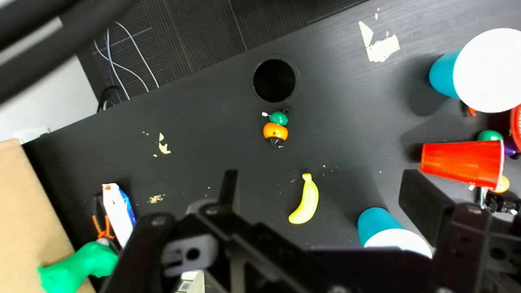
**After turning the printed photo 180 degrees, which side of the red cup at (464, 162) is the yellow banana on, left or right?
[A] left
[B] right**
[B]

**Looking from the camera, should the label 'the yellow banana is on the right of the red cup at (464, 162)' be rejected?
[A] no
[B] yes**
[B]

**If the robot collected items in top-down order as shown in the photo, which of the yellow banana or the red cup at (464, 162) would be collected earlier?
[A] the red cup
[B] the yellow banana**
[A]

